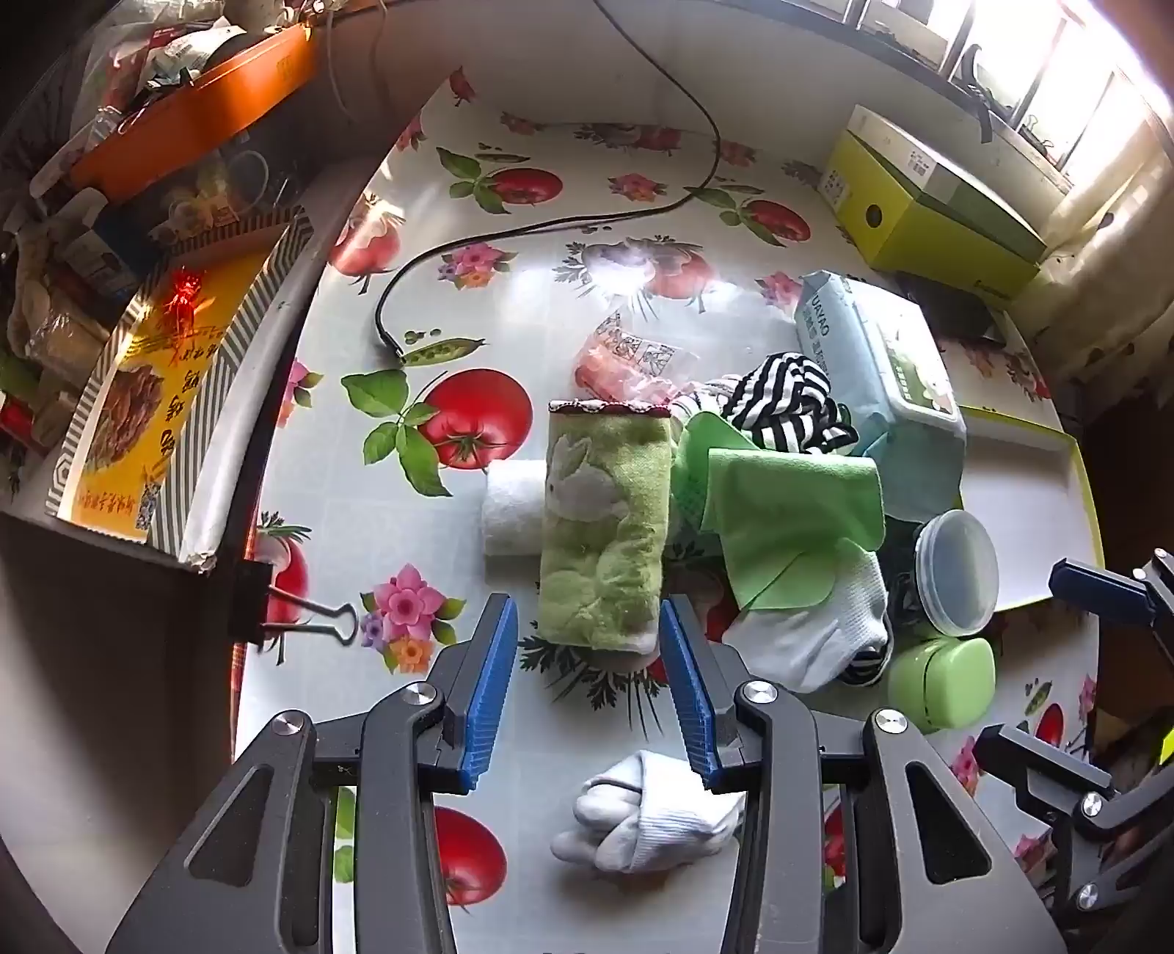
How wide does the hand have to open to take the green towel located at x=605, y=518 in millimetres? 55
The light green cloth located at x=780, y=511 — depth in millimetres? 197
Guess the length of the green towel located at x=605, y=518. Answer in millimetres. 104
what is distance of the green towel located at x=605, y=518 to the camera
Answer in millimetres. 191
